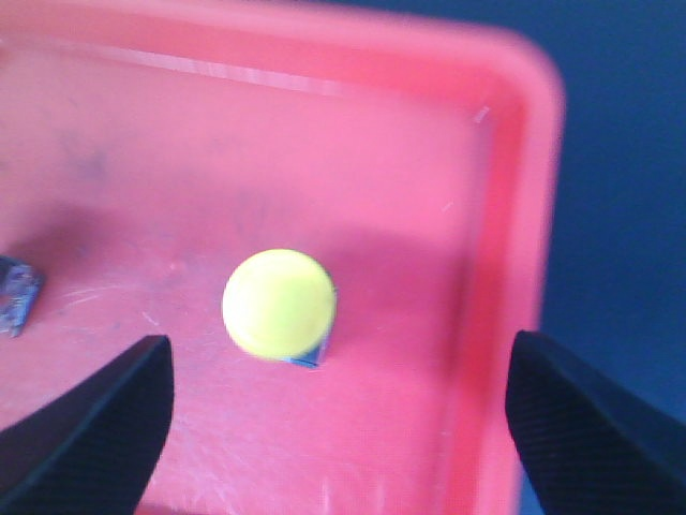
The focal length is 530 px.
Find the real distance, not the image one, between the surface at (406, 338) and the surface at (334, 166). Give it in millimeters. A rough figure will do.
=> 95
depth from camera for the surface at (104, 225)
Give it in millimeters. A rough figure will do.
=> 271
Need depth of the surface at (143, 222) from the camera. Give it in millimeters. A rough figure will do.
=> 271
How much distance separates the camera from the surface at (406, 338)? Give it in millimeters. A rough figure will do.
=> 254
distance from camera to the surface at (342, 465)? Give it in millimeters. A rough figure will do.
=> 241
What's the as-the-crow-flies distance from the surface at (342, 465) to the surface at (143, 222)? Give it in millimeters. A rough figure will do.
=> 153
